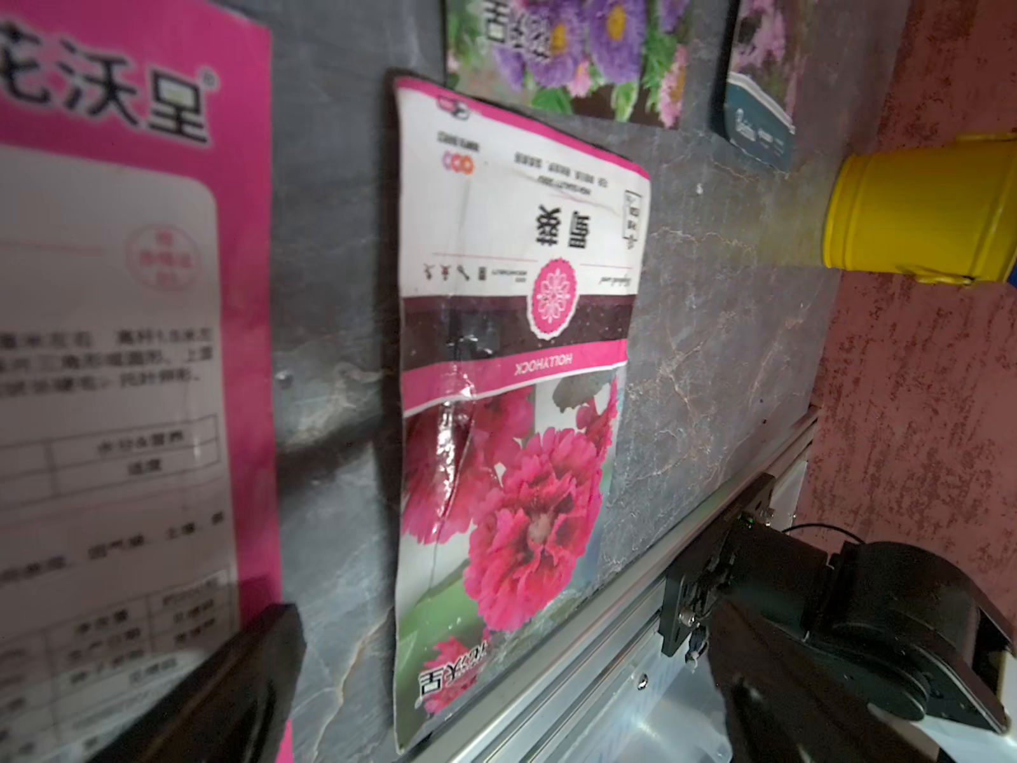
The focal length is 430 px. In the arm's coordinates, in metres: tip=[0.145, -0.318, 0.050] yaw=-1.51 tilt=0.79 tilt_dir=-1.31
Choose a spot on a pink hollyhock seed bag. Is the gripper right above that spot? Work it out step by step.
Pink hollyhock seed bag: at (523, 210)
Spot straight below the gripper: (411, 538)
Gap right in the picture ≈ 0.043 m
Gap up in the picture ≈ 0.081 m
Picture right, in the arm's axes = (cos(yaw), sin(yaw)) = (cos(-1.51), sin(-1.51)) = (0.061, -0.998)
Picture up, in the arm's axes = (-sin(yaw), cos(yaw)) = (0.998, 0.061)
Move = gap right × picture right + gap up × picture up = 0.043 × (0.061, -0.998) + 0.081 × (0.998, 0.061) = (0.083, -0.038) m
New position = tip + move = (0.145, -0.318) + (0.083, -0.038) = (0.228, -0.356) m
Length of the move = √(0.083² + (-0.038)²) = 0.091 m
Lined up (within 0.02 m)? 0.091 ≥ 0.02, so no
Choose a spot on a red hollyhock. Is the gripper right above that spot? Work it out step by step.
Red hollyhock: at (536, 517)
Spot straight below the gripper: (411, 538)
Gap right in the picture ≈ 0.053 m
Gap up in the picture ≈ -0.021 m, ignoring height (the point only appears above the landing spot because of the viewpoint)
Picture right, in the arm's axes = (cos(yaw), sin(yaw)) = (cos(-1.51), sin(-1.51)) = (0.061, -0.998)
Picture up, in the arm's axes = (-sin(yaw), cos(yaw)) = (0.998, 0.061)
Move = gap right × picture right + gap up × picture up = 0.053 × (0.061, -0.998) + (-0.021) × (0.998, 0.061) = (-0.018, -0.054) m
New position = tip + move = (0.145, -0.318) + (-0.018, -0.054) = (0.127, -0.372) m
Length of the move = √((-0.018)² + (-0.054)²) = 0.057 m
Lined up (within 0.02 m)? 0.057 ≥ 0.02, so no
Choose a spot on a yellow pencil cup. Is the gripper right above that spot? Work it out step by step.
Yellow pencil cup: at (930, 213)
Spot straight below the gripper: (411, 538)
Gap right in the picture ≈ 0.418 m
Gap up in the picture ≈ 0.084 m
Picture right, in the arm's axes = (cos(yaw), sin(yaw)) = (cos(-1.51), sin(-1.51)) = (0.061, -0.998)
Picture up, in the arm's axes = (-sin(yaw), cos(yaw)) = (0.998, 0.061)
Move = gap right × picture right + gap up × picture up = 0.418 × (0.061, -0.998) + 0.084 × (0.998, 0.061) = (0.109, -0.412) m
New position = tip + move = (0.145, -0.318) + (0.109, -0.412) = (0.254, -0.730) m
Length of the move = √(0.109² + (-0.412)²) = 0.426 m
Lined up (within 0.02 m)? 0.426 ≥ 0.02, so no
